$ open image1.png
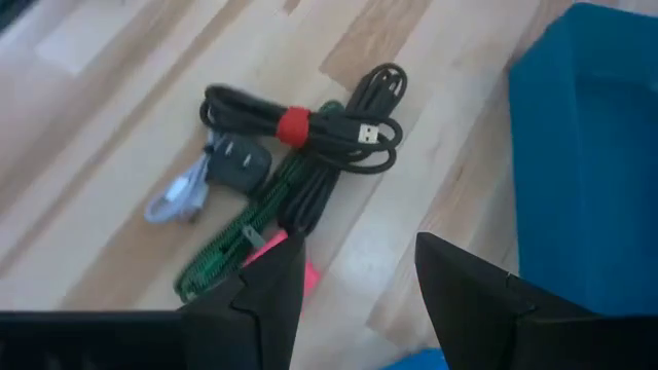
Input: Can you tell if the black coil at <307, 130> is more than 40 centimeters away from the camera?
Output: no
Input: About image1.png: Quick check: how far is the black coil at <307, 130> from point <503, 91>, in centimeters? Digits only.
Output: 19.7
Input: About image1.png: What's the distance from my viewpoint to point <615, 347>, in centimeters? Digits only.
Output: 4.1
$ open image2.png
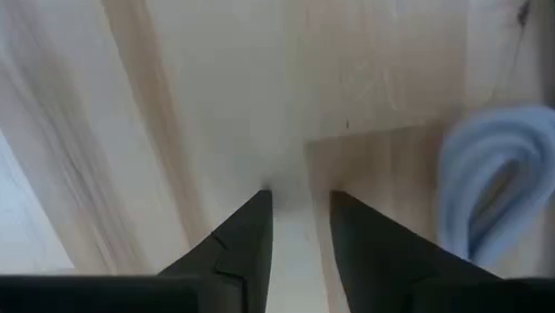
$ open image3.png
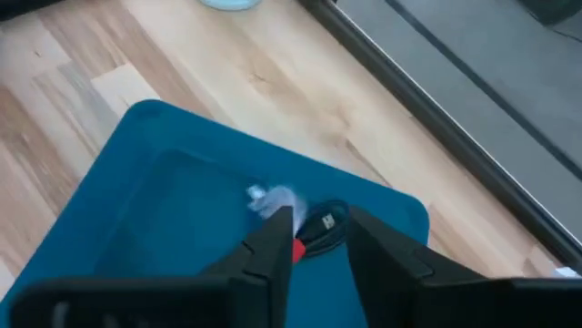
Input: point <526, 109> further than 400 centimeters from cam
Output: no
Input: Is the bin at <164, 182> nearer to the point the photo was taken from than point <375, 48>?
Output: yes
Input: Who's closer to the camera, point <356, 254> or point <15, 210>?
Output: point <356, 254>
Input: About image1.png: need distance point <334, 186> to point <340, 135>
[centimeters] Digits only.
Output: 4.0
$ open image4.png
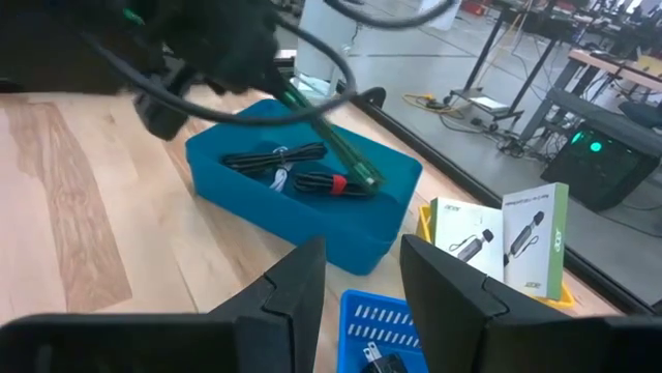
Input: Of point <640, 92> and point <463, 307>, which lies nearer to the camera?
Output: point <463, 307>
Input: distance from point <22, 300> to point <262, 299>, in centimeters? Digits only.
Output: 32.1
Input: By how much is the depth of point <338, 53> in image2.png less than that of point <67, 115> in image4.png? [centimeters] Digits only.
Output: 38.3
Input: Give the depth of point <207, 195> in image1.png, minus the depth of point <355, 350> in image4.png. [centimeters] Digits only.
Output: -6.0
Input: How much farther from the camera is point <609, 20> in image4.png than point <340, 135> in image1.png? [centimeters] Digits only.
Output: 232.3
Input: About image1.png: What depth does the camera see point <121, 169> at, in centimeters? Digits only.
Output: 22.4
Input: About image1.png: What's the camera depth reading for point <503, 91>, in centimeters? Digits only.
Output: 29.6
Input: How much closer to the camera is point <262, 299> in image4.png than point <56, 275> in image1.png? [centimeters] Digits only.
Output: 14.3
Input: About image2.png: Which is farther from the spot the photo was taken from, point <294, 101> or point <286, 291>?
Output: point <286, 291>
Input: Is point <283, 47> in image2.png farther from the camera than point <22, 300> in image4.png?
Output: no
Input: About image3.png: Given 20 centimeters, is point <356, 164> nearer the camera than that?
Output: no
